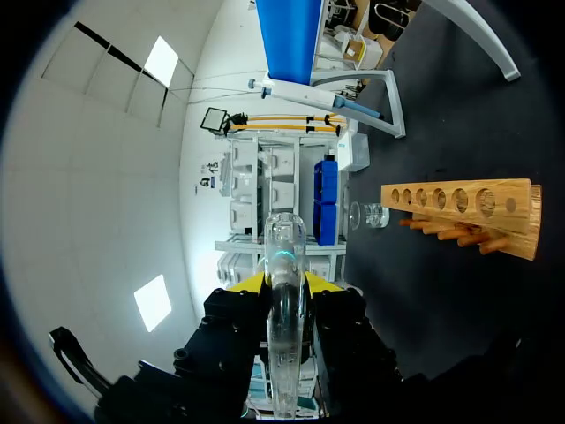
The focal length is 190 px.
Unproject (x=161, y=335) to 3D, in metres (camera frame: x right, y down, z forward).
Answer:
(-1.688, 1.756, 1.635)

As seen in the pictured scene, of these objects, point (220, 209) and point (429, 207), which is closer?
point (429, 207)

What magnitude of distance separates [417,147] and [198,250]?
9.209ft

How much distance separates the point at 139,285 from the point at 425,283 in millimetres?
2411

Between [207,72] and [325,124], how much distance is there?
2.164 metres

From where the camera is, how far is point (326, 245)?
1.832 meters

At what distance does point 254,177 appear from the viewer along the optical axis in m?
1.820

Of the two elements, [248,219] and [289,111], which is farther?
[289,111]

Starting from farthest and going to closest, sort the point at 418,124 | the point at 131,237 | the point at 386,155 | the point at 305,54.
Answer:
the point at 131,237 > the point at 386,155 > the point at 418,124 > the point at 305,54

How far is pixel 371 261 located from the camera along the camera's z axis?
47.7 centimetres

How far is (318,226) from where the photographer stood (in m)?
2.156

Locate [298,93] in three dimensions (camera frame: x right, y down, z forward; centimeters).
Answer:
(2.0, -17.6, 25.3)

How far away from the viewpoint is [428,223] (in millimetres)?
196

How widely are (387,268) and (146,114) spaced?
8.138ft

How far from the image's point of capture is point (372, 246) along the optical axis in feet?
1.565

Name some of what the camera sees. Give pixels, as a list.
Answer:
- clear glass test tube (283,265)
- glass beaker (371,215)

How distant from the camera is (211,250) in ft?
8.120

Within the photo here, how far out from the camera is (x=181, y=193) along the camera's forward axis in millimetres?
2428
